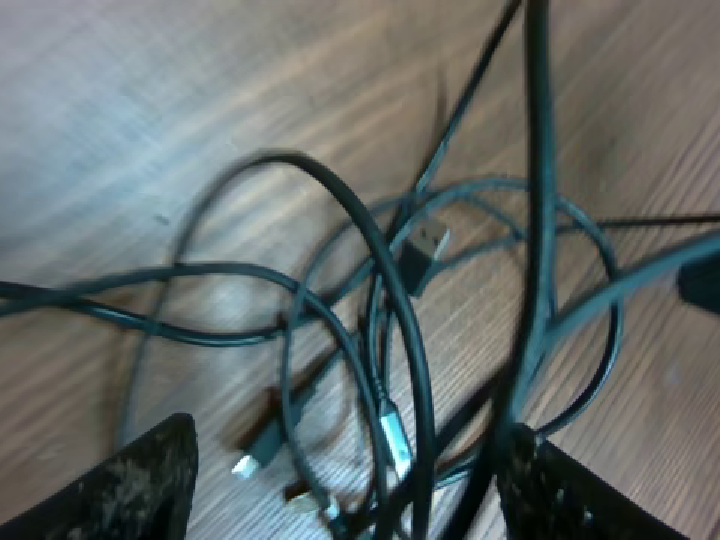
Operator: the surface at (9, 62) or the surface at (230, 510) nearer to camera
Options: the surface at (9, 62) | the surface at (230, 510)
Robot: the surface at (9, 62)
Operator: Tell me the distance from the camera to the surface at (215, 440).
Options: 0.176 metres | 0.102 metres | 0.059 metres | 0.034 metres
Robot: 0.176 metres
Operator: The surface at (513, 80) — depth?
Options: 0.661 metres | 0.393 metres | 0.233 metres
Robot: 0.233 metres
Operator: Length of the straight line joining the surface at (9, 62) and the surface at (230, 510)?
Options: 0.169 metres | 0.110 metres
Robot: 0.169 metres
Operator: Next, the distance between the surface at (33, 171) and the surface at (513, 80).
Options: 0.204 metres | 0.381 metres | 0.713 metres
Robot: 0.204 metres
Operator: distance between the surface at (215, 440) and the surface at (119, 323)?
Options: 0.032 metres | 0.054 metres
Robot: 0.054 metres
